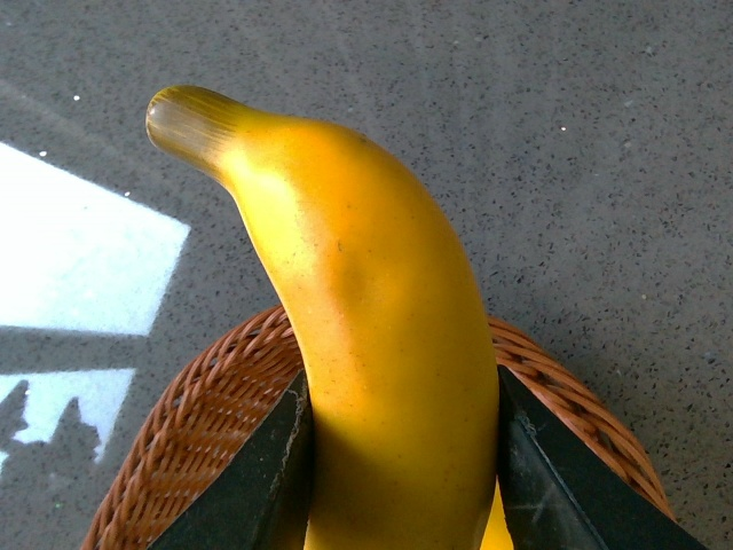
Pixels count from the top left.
Input: Tell me how far into the scene the spot at pixel (x=552, y=418) sits, measured from the camera. Tell me briefly.
Output: Around 81 mm.
Input: Camera distance of the spot at pixel (x=505, y=266)? Answer in a sentence.
Output: That's 248 mm.
Input: Who's farther from the camera here, the spot at pixel (x=459, y=517) or the spot at pixel (x=100, y=246)? Answer in a sentence.
Output: That would be the spot at pixel (x=100, y=246).
Input: Does the spot at pixel (x=81, y=32) lie farther from the camera than the spot at pixel (x=379, y=62)? Return a boolean.
Output: true
Input: Please tell me the depth of the spot at pixel (x=683, y=304) as seen from the camera. Tell me briefly.
Output: 225 mm from the camera.
Input: Using depth, how far is the spot at pixel (x=683, y=304) from the spot at pixel (x=459, y=517)? Answer in a sentence.
Output: The distance is about 205 mm.
